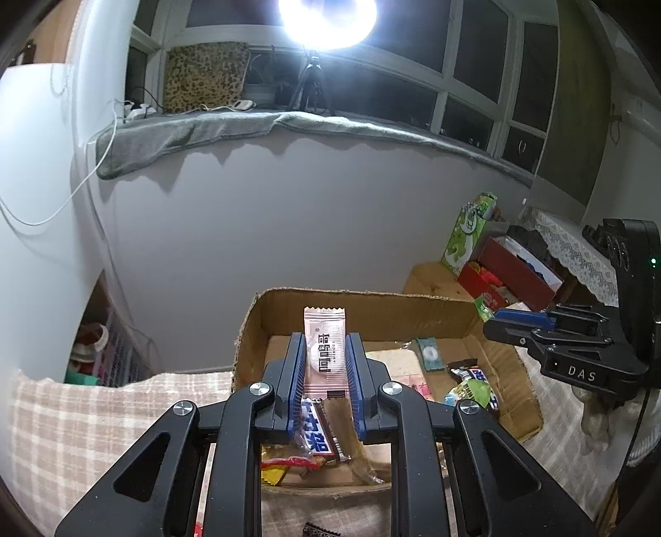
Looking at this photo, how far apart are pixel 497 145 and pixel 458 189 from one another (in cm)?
145.3

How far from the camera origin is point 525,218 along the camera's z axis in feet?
3.078

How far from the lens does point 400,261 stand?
828 mm

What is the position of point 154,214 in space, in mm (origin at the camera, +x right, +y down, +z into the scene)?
(-382, -134, 462)

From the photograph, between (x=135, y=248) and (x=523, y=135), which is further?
(x=523, y=135)

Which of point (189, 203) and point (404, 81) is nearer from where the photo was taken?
point (189, 203)

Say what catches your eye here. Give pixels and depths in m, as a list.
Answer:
- pink snack sachet (324,350): 0.118 m
- open cardboard box (364,304): 0.246 m

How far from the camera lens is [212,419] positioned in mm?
65

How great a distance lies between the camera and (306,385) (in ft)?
0.364

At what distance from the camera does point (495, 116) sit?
4.487ft

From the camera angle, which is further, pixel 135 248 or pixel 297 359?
pixel 135 248

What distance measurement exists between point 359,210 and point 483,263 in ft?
1.641

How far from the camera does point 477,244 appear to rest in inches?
29.57

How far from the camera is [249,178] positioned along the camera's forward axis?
0.503 metres

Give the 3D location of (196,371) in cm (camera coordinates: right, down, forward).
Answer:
(-48.4, 36.0, 81.3)

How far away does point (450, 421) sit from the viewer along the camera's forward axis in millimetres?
63

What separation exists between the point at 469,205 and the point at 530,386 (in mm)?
738

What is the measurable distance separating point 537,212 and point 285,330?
1278mm
